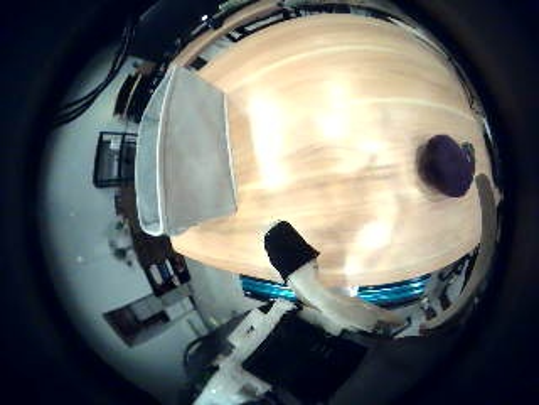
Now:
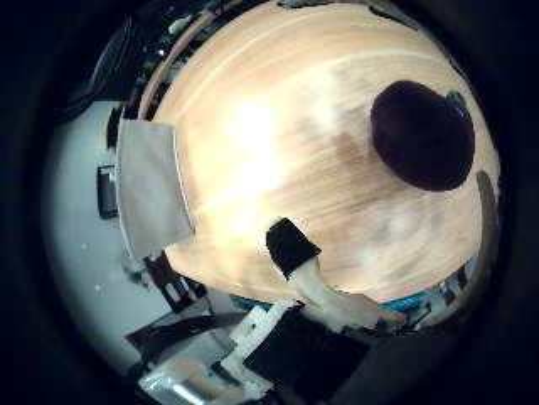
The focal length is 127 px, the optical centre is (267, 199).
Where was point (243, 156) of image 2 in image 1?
[330, 143]
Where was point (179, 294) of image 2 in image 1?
[162, 277]
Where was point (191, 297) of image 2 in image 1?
[174, 282]
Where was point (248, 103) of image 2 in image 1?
[340, 101]
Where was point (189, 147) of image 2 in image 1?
[252, 119]
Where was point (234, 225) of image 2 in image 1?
[303, 205]
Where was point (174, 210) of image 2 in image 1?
[221, 180]
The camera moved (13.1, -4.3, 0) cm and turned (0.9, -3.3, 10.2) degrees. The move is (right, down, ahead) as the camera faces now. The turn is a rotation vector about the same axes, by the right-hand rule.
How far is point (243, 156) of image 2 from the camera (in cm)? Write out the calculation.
In image 1: (330, 143)
Lens distortion: too large to triangulate
Depth by eye ≈ 17.9 cm
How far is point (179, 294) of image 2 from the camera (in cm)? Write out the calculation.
In image 1: (162, 277)
Lens distortion: too large to triangulate
Depth by eye ≈ 161.9 cm
